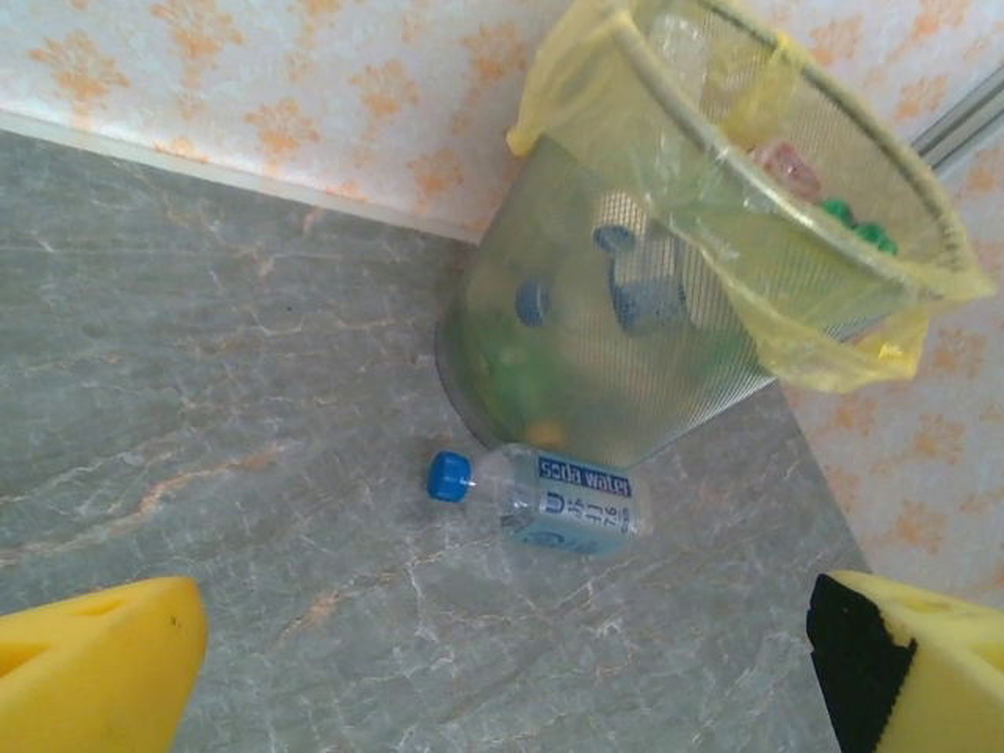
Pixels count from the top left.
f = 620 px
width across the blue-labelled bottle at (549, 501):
0.06 m.
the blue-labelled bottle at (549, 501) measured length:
0.16 m.
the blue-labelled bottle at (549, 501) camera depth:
0.40 m.
